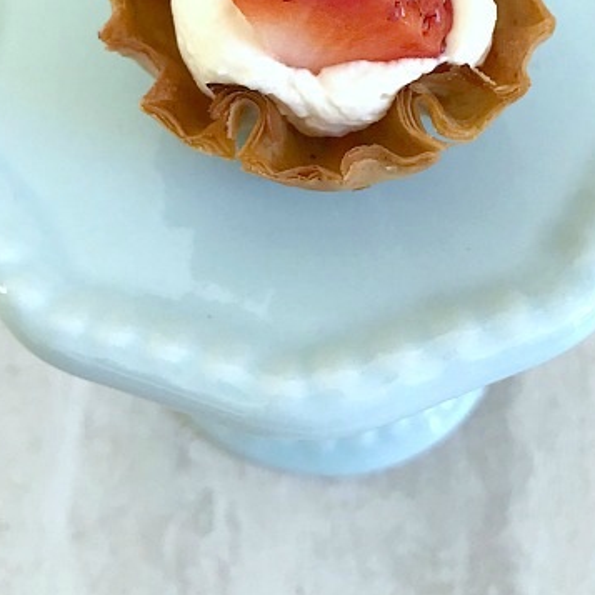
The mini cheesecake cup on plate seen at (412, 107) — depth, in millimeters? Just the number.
169
